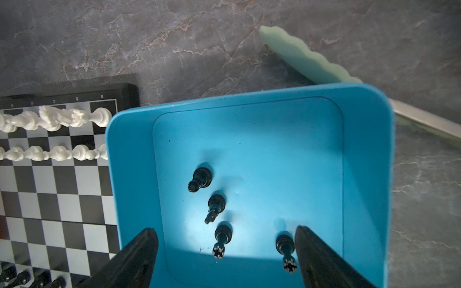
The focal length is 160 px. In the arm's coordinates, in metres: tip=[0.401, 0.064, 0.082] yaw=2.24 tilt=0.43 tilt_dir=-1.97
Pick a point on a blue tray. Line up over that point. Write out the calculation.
Blue tray: at (364, 159)
Where the gripper would land: (238, 190)
Gap right in the image ≈ 0.089 m
Gap up in the image ≈ 0.038 m
Image right, in the arm's axes = (cos(yaw), sin(yaw)) = (cos(2.24), sin(2.24)) = (-0.620, 0.784)
Image up, in the arm's axes = (-sin(yaw), cos(yaw)) = (-0.784, -0.620)
Move = gap right × image right + gap up × image up = 0.089 × (-0.620, 0.784) + 0.038 × (-0.784, -0.620) = (-0.085, 0.046) m
New position = tip + move = (0.401, 0.064) + (-0.085, 0.046) = (0.316, 0.110) m
Length of the move = √((-0.085)² + 0.046²) = 0.097 m
Lined up before the move (within 0.02 m)? 0.097 ≥ 0.02, so no
